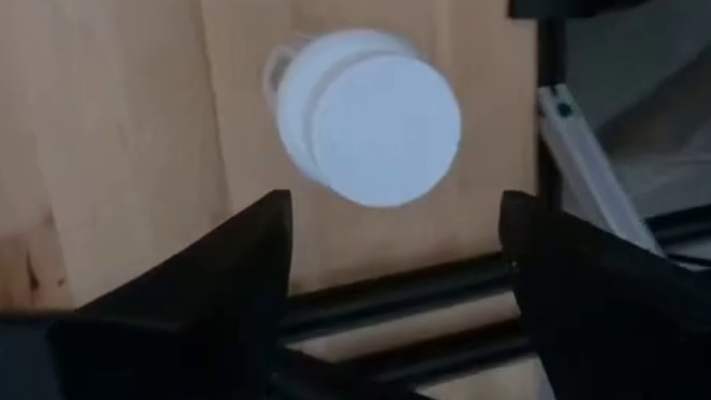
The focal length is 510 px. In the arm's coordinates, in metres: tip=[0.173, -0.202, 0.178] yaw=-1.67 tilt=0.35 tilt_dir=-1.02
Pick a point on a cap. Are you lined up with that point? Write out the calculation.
Cap: at (377, 132)
Spot straight below the gripper: (339, 163)
Gap right in the image: about 0.012 m
Gap up in the image: about 0.009 m
Image right, in the arm's axes = (cos(yaw), sin(yaw)) = (cos(-1.67), sin(-1.67)) = (-0.099, -0.995)
Image up, in the arm's axes = (-sin(yaw), cos(yaw)) = (0.995, -0.099)
Move = gap right * image right + gap up * image up = 0.012 * (-0.099, -0.995) + 0.009 * (0.995, -0.099) = (0.008, -0.013) m
Target = tip + move = (0.173, -0.202) + (0.008, -0.013) = (0.181, -0.215) m
Distance to move = sqrt(0.008^2 + (-0.013)^2) = 0.015 m
Lined up (within 0.02 m)? 0.015 < 0.02, so yes
